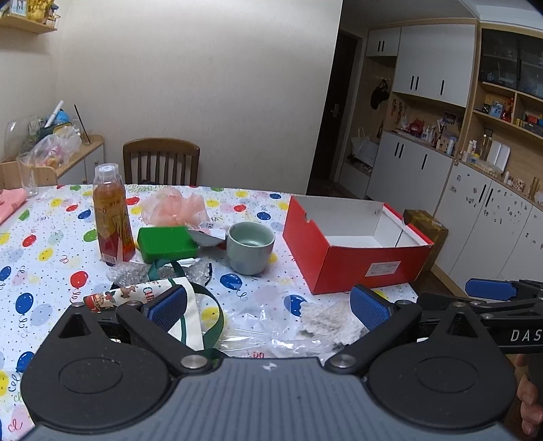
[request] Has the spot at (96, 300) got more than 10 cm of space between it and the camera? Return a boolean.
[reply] True
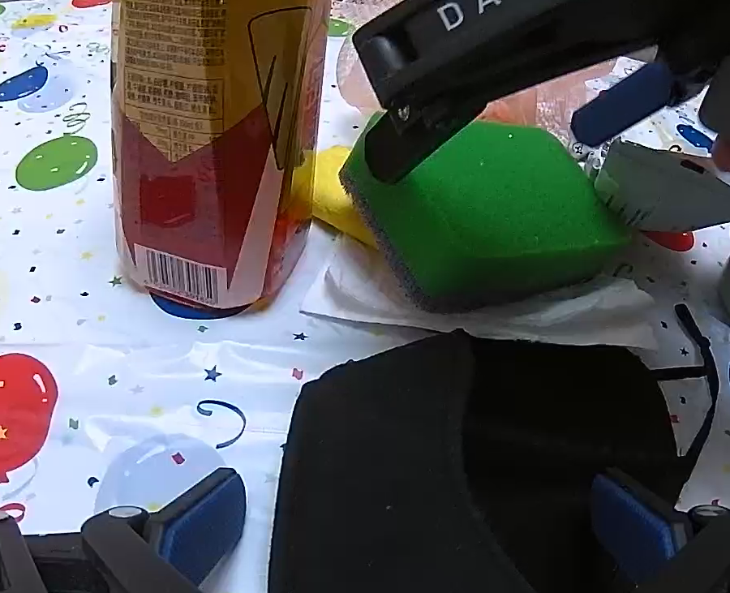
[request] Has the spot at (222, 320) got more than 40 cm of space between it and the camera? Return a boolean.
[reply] False
